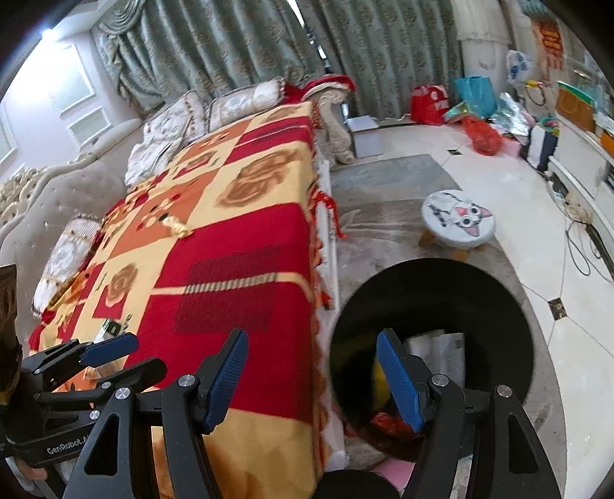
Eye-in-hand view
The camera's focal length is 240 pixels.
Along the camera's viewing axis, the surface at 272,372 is 0.19 metres out.
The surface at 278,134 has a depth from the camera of 0.57 metres.
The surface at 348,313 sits 0.23 metres from the camera.
